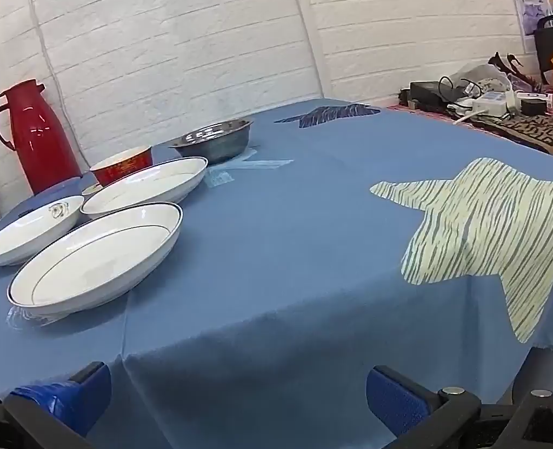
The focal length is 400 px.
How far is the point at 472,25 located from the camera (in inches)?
44.25

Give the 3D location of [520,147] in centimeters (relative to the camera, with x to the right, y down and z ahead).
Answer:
(28.3, -9.6, 40.2)

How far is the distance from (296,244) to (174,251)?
0.117 m

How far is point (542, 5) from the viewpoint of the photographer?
1151 mm

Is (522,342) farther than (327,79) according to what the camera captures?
No

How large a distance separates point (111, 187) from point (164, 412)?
1.328 feet

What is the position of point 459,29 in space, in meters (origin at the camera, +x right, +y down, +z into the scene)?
(0.603, -0.650, 1.119)

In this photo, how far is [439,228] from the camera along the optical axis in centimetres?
28.0

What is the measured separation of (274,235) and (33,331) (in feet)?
0.723

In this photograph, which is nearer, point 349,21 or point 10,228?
point 10,228

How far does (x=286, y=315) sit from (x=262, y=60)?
93.2cm

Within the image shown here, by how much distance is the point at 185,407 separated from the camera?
0.782ft

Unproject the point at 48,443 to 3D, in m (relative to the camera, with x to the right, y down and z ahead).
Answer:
(-0.041, 0.039, 0.057)

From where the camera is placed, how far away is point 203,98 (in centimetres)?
102.5

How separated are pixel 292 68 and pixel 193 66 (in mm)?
264

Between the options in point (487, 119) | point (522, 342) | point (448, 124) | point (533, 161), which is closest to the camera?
point (522, 342)

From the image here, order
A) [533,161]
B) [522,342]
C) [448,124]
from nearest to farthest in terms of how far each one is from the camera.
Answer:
[522,342] < [533,161] < [448,124]

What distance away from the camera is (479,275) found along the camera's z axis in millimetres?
259

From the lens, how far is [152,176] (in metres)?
0.582

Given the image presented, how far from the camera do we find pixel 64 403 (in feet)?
0.282

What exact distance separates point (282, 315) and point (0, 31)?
1100mm

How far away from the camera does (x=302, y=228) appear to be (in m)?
0.339

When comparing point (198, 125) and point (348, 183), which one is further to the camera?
point (198, 125)
